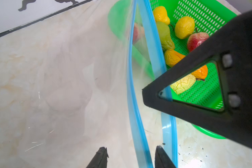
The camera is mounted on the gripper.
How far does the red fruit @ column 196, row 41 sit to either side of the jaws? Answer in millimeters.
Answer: right by 191
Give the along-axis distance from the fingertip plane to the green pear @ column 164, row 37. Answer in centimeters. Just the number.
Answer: 27.1
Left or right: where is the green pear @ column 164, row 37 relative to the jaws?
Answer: right
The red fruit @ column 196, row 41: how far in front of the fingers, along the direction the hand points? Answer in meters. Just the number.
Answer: 0.271
